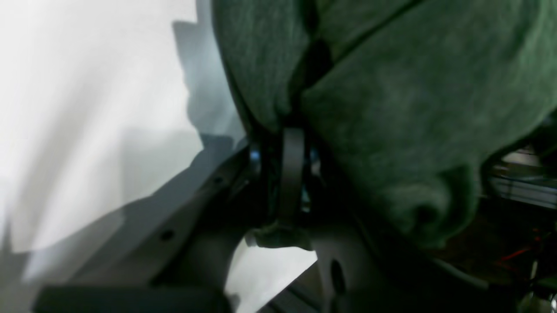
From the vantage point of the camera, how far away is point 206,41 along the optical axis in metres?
0.090

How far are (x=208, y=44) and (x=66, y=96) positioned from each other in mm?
49

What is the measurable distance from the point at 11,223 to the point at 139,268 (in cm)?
4.6

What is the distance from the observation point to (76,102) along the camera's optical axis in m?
0.071

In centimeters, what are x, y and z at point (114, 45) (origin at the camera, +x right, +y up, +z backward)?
(-5.4, 3.6, -7.4)

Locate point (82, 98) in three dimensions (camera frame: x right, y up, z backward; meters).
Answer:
(-0.061, 0.019, -0.072)

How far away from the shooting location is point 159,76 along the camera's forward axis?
0.084 meters

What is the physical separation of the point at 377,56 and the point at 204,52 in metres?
0.065

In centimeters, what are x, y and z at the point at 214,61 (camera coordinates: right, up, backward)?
(-2.7, 3.8, -9.2)

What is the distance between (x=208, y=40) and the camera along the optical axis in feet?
0.295

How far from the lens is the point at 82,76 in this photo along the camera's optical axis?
2.77 inches

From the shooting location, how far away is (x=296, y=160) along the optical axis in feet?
0.292

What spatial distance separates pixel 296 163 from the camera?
8.9cm

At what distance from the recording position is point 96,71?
0.073m

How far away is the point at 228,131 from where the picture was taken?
103mm
